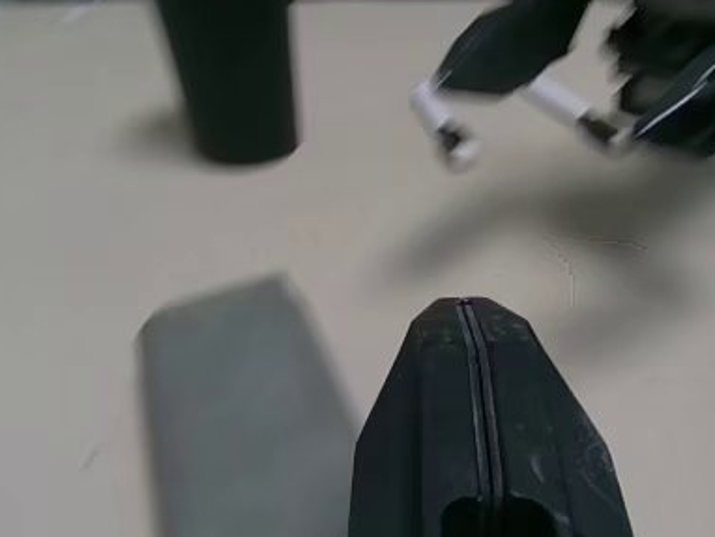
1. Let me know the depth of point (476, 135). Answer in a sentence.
I'd say 0.425 m.
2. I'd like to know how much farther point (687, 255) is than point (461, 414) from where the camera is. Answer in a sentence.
Point (687, 255) is farther by 0.218 m.
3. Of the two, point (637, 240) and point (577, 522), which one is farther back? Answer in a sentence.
Point (637, 240) is the farther one.
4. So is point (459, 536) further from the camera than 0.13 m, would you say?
no
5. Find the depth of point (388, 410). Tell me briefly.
Maybe 0.092 m.
